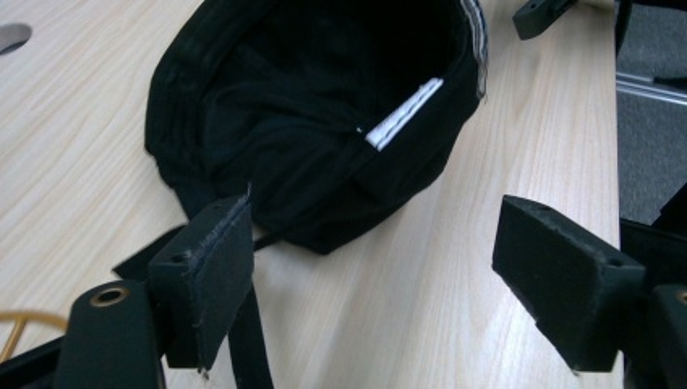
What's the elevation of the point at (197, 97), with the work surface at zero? Its height is 20 mm.
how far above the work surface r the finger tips The drop is 94 mm.
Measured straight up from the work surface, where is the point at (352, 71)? Its height is 19 mm.
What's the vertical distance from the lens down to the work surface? The camera is at 197 mm.
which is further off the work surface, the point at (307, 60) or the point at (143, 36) The point at (307, 60) is higher.
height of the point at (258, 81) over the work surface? It's 16 mm up.
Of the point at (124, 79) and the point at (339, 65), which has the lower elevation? It's the point at (124, 79).
